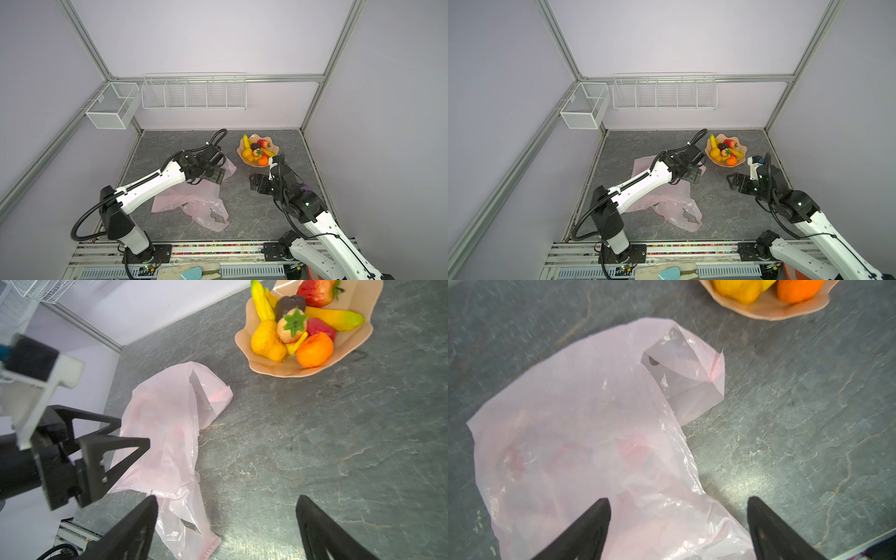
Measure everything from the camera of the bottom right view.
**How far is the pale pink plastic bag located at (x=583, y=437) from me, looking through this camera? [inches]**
Approx. 10.7 in

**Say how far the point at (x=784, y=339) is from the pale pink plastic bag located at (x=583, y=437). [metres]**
Approx. 0.389 m

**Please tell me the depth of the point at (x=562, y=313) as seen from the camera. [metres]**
Approx. 0.295 m

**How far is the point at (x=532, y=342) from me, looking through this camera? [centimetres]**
Approx. 29.4 cm

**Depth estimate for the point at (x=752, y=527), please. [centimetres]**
Approx. 8.9 cm

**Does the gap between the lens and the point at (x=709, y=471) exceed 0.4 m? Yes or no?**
No

